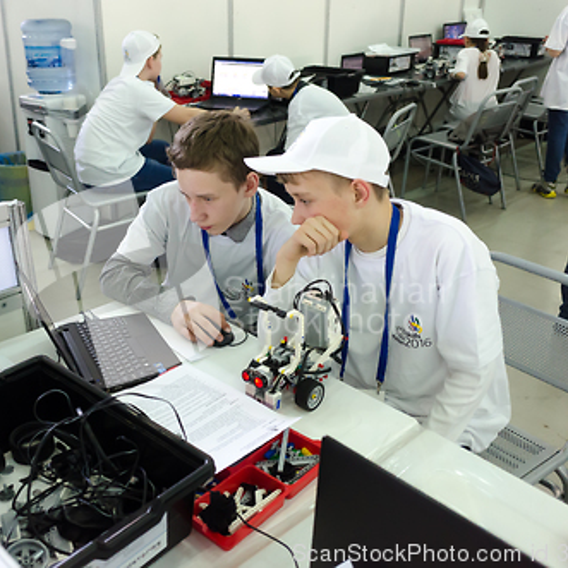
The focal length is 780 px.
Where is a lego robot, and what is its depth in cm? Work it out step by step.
Position in the image: (296, 350)
Edge pixels: (270, 407), (330, 287)
Apparent span = sqrt((330 - 270)^2 + (407 - 287)^2) = 134 px
Actual span: about 26.2 cm
Distance = focal length * actual span / apparent span = 780 * 26.2 / 134 = 152.5 cm
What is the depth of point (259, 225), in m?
2.007
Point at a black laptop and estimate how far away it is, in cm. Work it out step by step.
Position in the image: (107, 345)
Edge pixels: (26, 302), (167, 369)
Apparent span = sqrt((167 - 26)^2 + (369 - 302)^2) = 156 px
Actual span: about 33.1 cm
Distance = focal length * actual span / apparent span = 780 * 33.1 / 156 = 165.5 cm
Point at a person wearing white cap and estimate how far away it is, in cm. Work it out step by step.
Position in the image: (393, 284)
Edge pixels: (301, 136), (493, 438)
Apparent span = sqrt((493 - 301)^2 + (438 - 136)^2) = 358 px
Actual span: about 74.1 cm
Distance = focal length * actual span / apparent span = 780 * 74.1 / 358 = 161.4 cm
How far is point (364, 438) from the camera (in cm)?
143.8
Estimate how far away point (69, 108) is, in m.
3.909
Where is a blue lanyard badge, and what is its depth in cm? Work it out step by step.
Position in the image: (388, 290)
Edge pixels: (378, 392), (392, 205)
Apparent span = sqrt((392 - 378)^2 + (392 - 205)^2) = 188 px
Actual span: about 39.0 cm
Distance = focal length * actual span / apparent span = 780 * 39.0 / 188 = 161.8 cm
